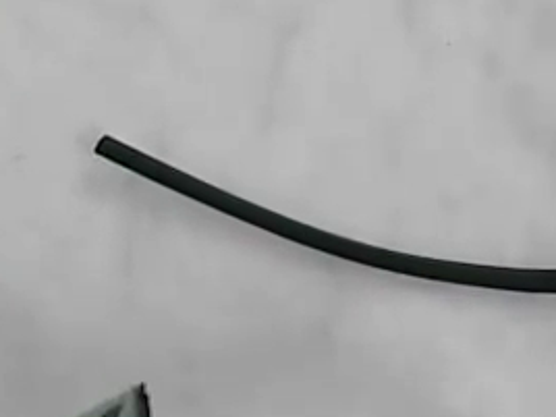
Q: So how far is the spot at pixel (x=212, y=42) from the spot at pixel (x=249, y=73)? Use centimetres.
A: approximately 0.9 centimetres
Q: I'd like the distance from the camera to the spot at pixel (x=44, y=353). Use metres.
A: approximately 0.167 metres
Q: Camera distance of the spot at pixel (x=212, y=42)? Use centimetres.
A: approximately 17.7 centimetres
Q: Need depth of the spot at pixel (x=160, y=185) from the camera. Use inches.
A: approximately 6.7 inches
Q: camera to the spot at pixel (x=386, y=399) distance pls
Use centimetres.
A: approximately 16.3 centimetres
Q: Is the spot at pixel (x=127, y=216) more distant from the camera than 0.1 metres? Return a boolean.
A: true
